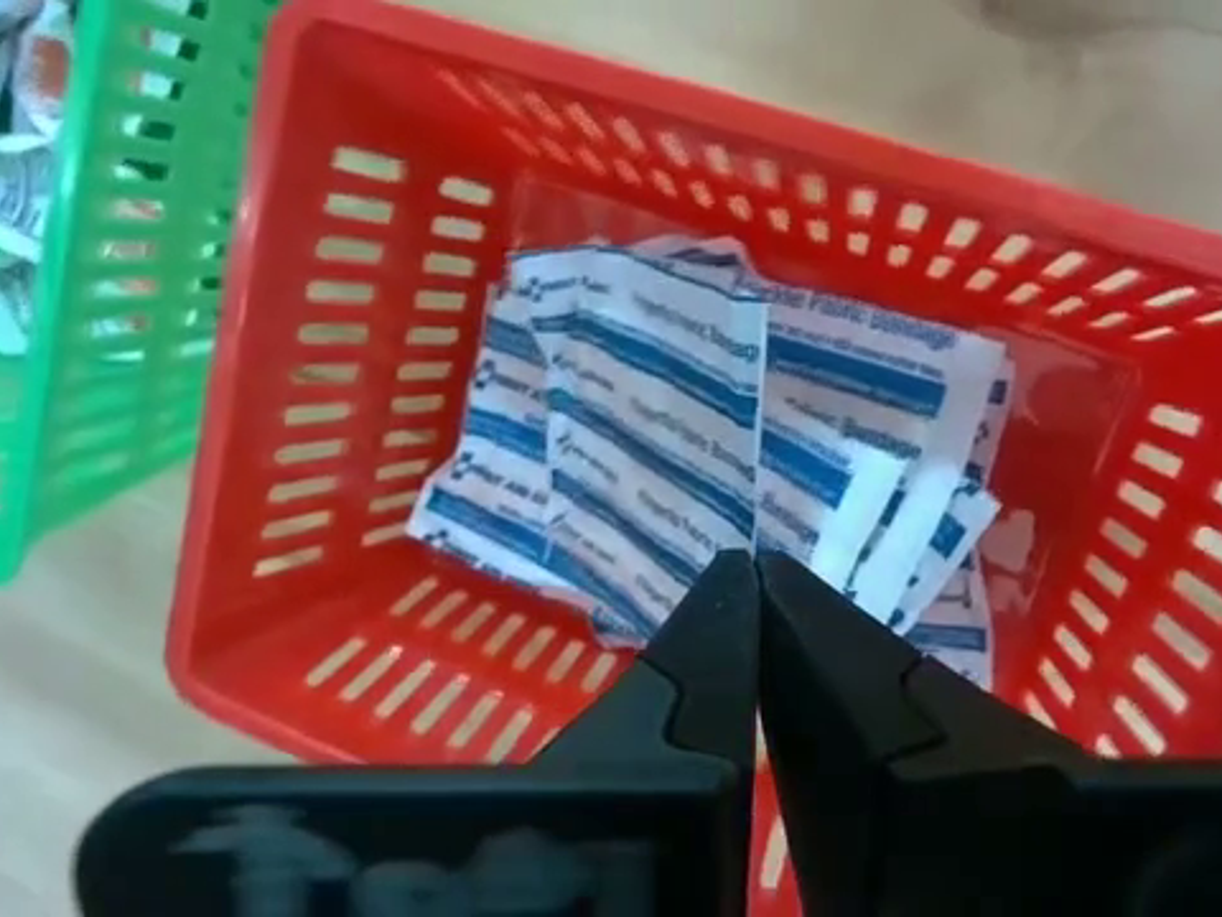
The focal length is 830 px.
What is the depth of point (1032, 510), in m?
0.152
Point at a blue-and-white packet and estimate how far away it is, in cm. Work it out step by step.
Position in the image: (828, 480)
Edge pixels: (761, 469), (872, 526)
Span in the image = √((872 − 761)² + (526 − 469)²) = 125 px
Physical span ≈ 2.1 cm
Depth = focal length × physical span / span in the image = 830 × 2.1 / 125 = 13.9 cm
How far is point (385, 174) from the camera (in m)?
0.138
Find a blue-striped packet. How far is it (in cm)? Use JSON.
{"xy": [658, 334], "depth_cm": 14.4}
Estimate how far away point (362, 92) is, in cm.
12.6
